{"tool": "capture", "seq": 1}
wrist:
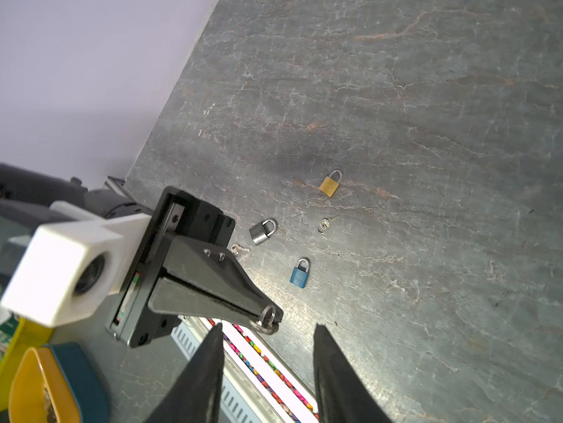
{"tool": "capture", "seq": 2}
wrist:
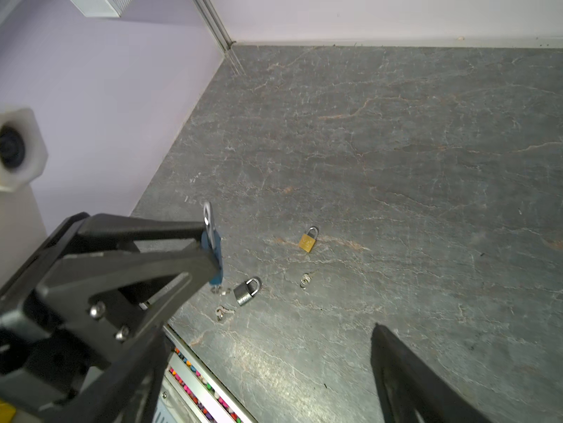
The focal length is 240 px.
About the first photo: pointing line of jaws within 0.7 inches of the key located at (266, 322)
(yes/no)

No.

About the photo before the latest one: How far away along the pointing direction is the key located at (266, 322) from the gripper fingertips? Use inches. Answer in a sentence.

Depth-wise, along the approach, the key located at (266, 322) lies in front of the fingers by 1.5 inches.

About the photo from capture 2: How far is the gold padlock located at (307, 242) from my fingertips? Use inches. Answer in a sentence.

The Euclidean distance from the gripper fingertips to the gold padlock located at (307, 242) is 13.2 inches.

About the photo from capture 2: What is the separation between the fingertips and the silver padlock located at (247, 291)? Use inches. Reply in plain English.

Distance from the fingertips to the silver padlock located at (247, 291): 13.9 inches.

